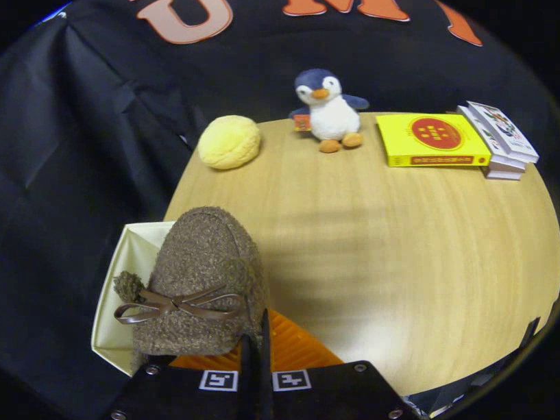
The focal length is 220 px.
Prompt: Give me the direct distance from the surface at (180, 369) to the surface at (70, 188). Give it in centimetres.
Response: 83.7 cm

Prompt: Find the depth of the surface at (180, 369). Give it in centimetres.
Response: 5.8 cm

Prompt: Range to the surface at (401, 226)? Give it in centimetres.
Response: 37.4 cm

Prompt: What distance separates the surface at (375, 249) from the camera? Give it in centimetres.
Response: 36.2 cm

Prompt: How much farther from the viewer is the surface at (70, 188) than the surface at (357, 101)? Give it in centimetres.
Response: 7.8 cm

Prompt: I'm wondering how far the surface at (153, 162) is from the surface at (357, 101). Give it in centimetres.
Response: 90.5 cm

